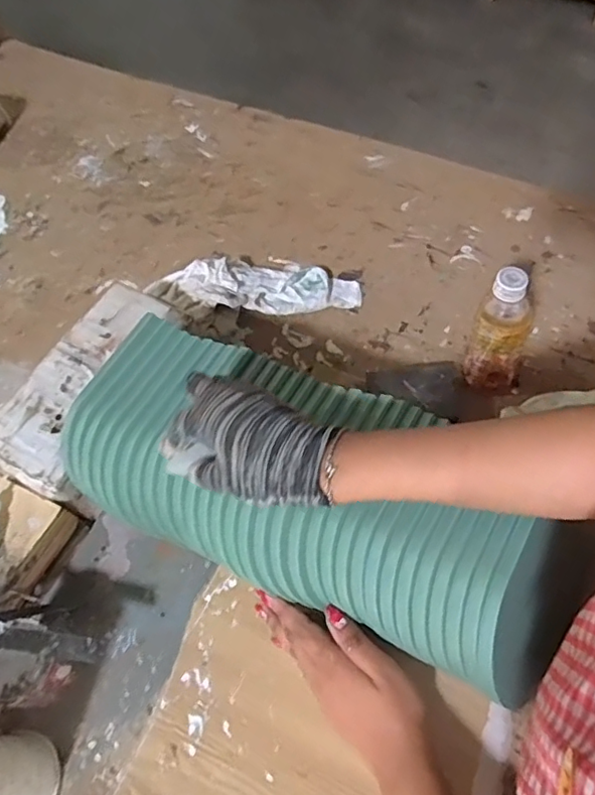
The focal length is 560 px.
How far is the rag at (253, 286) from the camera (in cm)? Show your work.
Edges: (146, 287), (362, 303)
Physical size ≈ 27.2 cm
Size in the image = √((362 - 146)² + (303 - 287)²) = 217 px
Depth = focal length · physical size / size in the image = 560 · 27.2 / 217 = 70.2 cm
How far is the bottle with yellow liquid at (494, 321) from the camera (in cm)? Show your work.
Edges: (521, 267), (482, 390)
Physical size ≈ 13.5 cm
Size in the image = √((521 - 482)² + (390 - 267)²) = 129 px
Depth = focal length · physical size / size in the image = 560 · 13.5 / 129 = 58.6 cm
